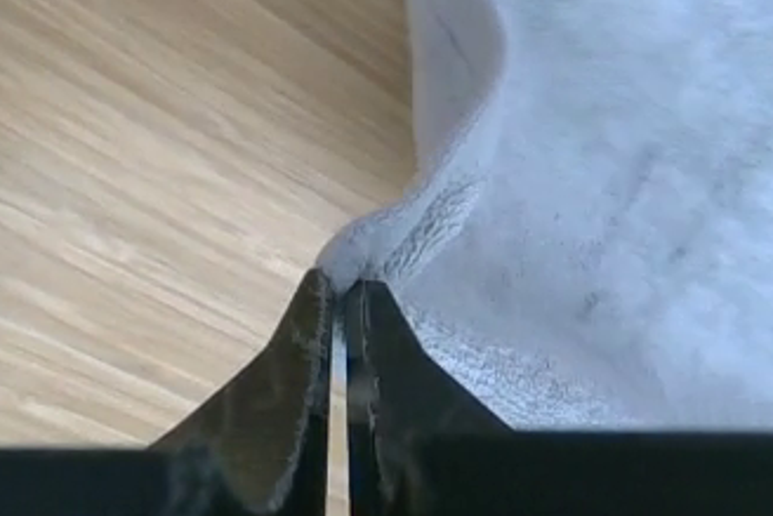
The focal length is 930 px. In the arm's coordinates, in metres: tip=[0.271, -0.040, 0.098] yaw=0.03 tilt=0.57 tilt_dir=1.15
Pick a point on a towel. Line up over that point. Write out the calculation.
Towel: at (767, 71)
Where the gripper would land: (248, 126)
Offset right in the picture ≈ 0.151 m
Offset up in the picture ≈ 0.004 m
Picture right, in the arm's axes = (cos(yaw), sin(yaw)) = (cos(0.03), sin(0.03)) = (1.000, 0.030)
Picture up, in the arm's axes = (-sin(yaw), cos(yaw)) = (-0.030, 1.000)
Move = offset right * picture right + offset up * picture up = 0.151 * (1.000, 0.030) + 0.004 * (-0.030, 1.000) = (0.151, 0.009) m
Target = tip + move = (0.271, -0.040) + (0.151, 0.009) = (0.422, -0.031) m
Length of the move = sqrt(0.151^2 + 0.009^2) = 0.151 m
Lined up already (within 0.02 m)? 0.151 >= 0.02, so no
